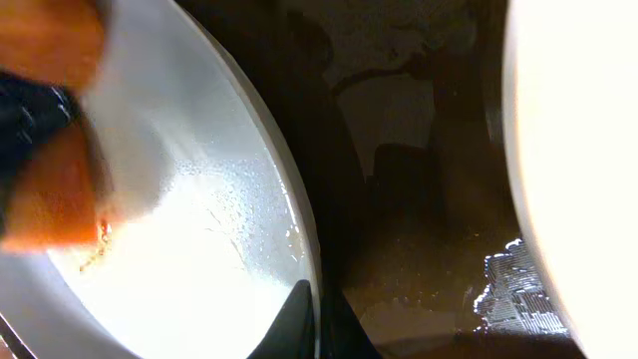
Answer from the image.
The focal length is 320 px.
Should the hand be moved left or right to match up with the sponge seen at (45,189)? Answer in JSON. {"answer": "left"}
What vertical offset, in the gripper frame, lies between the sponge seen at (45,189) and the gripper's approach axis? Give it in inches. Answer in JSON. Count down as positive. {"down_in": -0.8}
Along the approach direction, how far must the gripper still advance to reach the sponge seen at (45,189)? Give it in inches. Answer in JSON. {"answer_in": 1.1}
